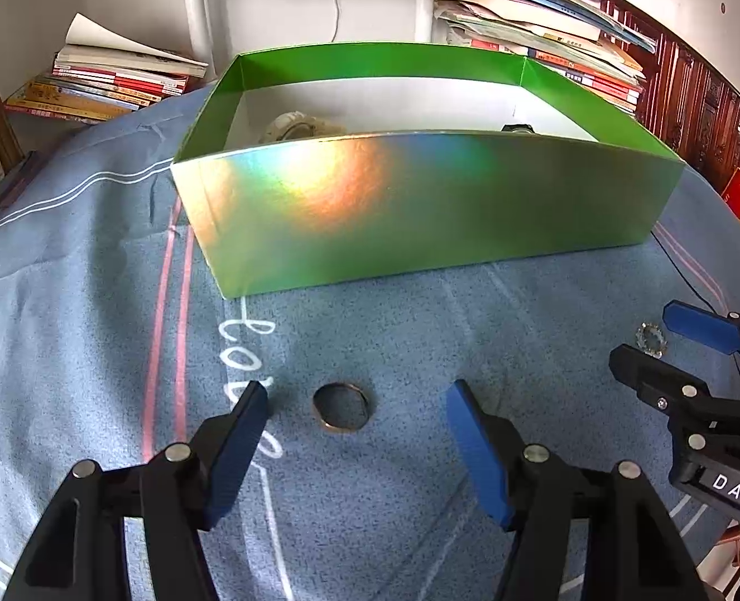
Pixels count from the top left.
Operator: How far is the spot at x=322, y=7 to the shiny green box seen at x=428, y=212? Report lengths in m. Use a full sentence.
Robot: The vector from the spot at x=322, y=7 to the shiny green box seen at x=428, y=212 has a length of 0.526 metres.
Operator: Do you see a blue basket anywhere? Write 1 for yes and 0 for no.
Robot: 0
